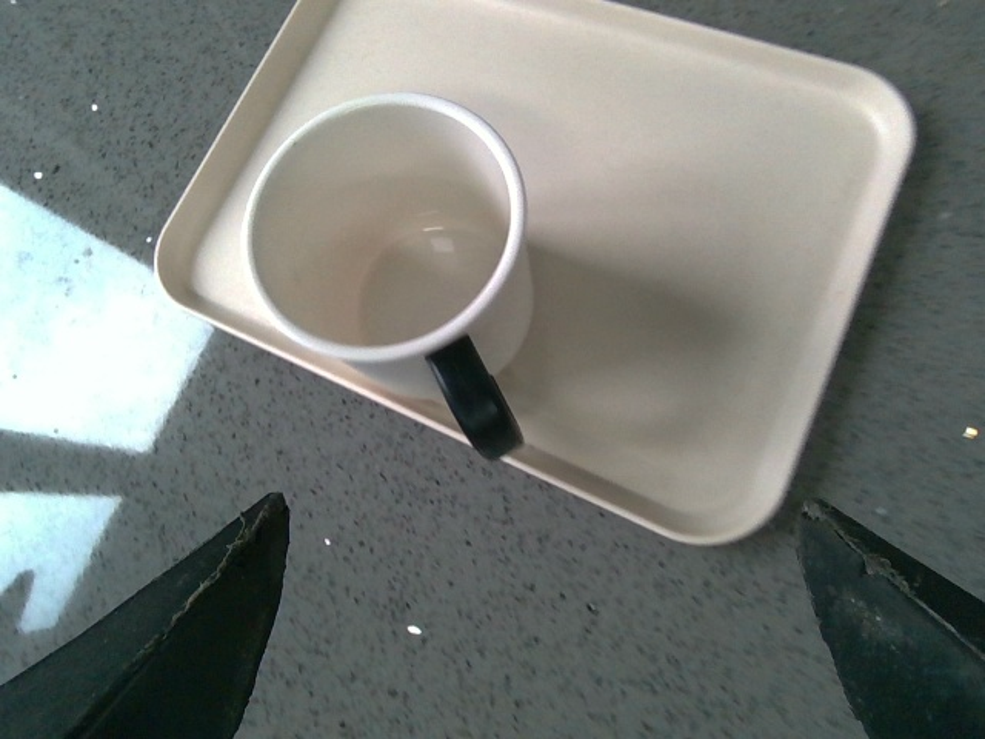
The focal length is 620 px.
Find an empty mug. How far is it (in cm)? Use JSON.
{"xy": [388, 231], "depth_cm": 27.8}
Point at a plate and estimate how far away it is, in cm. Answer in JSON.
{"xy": [724, 231], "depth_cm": 27.2}
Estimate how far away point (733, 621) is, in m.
0.235
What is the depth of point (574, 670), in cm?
23.8
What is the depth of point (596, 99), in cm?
29.8
